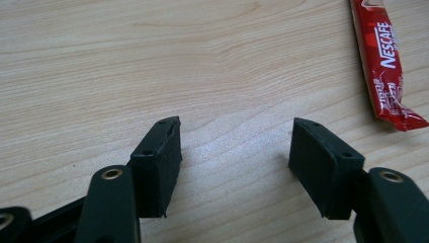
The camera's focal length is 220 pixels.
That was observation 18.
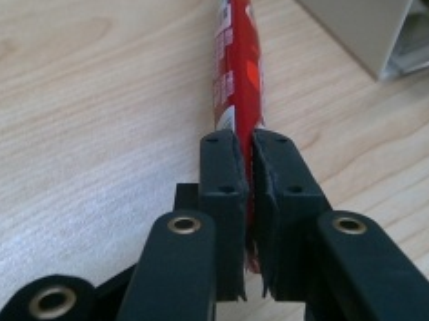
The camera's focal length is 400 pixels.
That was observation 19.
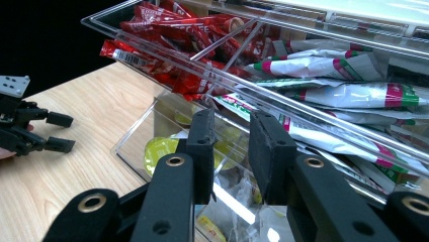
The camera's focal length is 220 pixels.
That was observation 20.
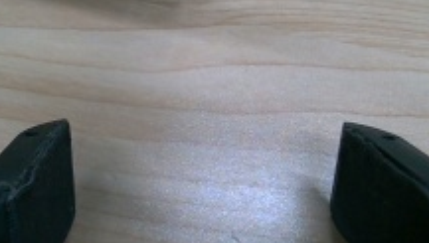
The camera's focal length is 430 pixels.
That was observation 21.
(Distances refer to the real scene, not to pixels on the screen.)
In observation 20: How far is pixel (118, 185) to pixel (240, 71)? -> 267 mm
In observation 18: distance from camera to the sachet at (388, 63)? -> 121 mm
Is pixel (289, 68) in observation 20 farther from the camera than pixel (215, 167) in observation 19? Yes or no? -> Yes
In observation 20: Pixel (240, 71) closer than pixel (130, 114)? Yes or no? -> Yes
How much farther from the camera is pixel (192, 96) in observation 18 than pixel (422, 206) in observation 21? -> 58 mm
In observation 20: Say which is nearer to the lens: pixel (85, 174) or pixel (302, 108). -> Pixel (302, 108)
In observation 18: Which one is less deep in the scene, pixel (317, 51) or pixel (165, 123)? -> Pixel (165, 123)
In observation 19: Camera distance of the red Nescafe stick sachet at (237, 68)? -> 124 mm
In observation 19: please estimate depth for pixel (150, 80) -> 161 mm
